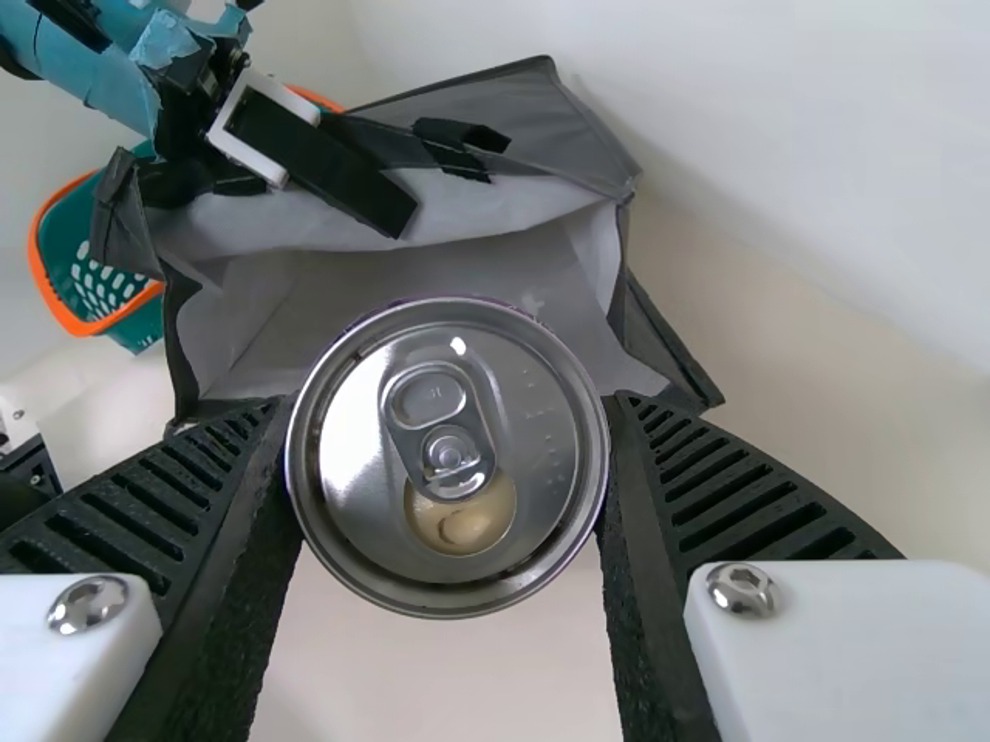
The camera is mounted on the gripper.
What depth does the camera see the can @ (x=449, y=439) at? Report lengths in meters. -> It's about 0.098 meters away.
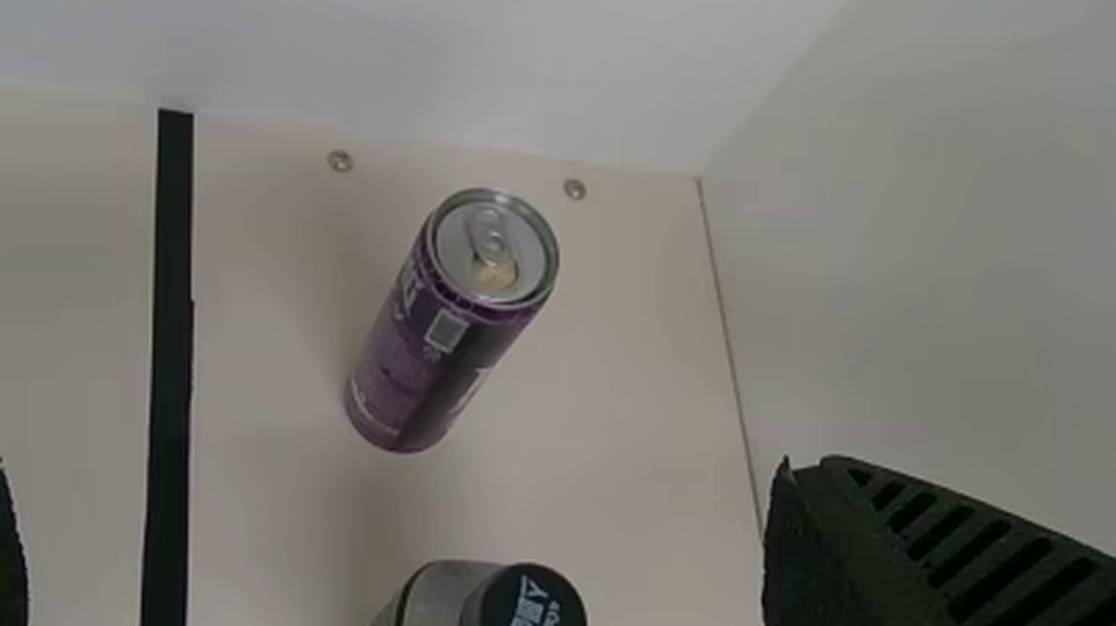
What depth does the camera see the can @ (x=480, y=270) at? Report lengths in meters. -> It's about 0.420 meters away.
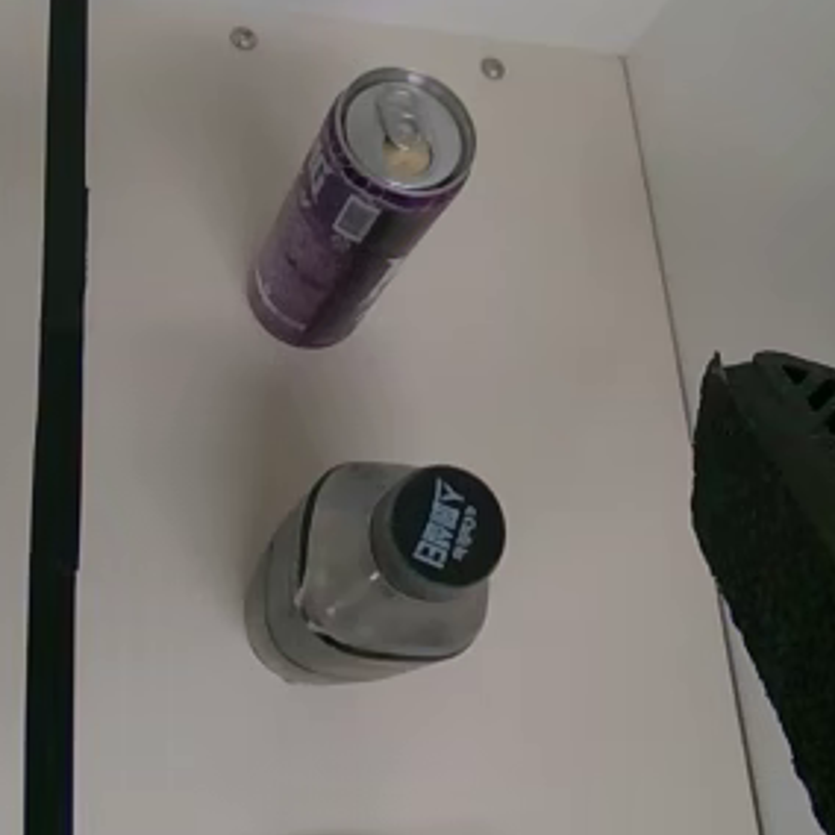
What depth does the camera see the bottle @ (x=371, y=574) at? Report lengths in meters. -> It's about 0.367 meters away.
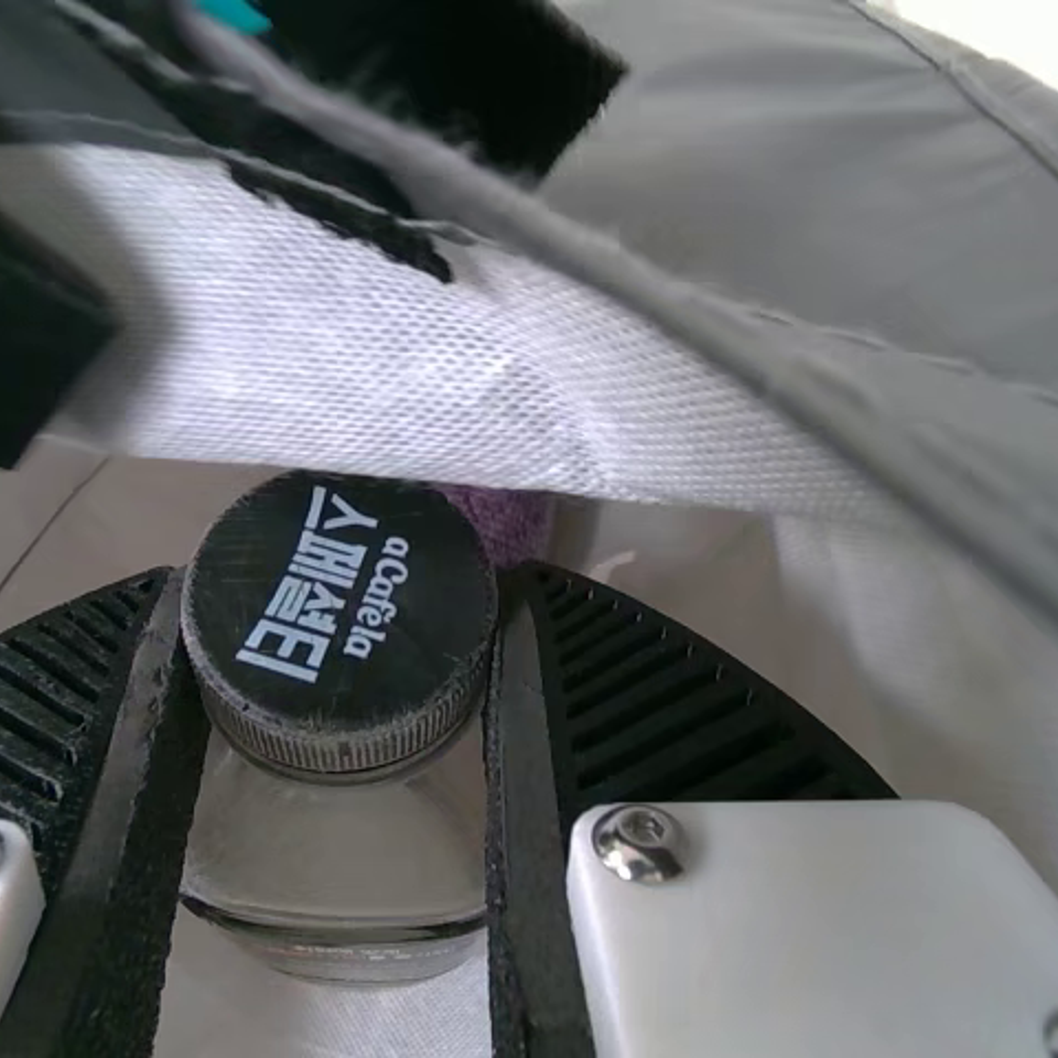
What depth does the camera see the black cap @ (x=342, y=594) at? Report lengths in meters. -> It's about 0.102 meters away.
